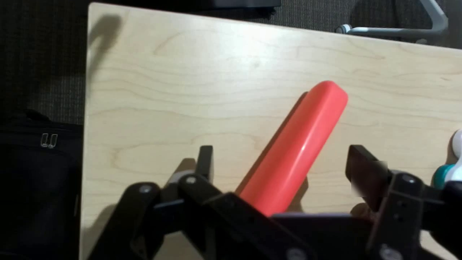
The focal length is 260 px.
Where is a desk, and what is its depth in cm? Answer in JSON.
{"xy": [162, 89], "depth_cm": 17.9}
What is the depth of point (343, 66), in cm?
21.1
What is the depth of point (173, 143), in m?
0.181
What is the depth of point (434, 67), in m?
0.231
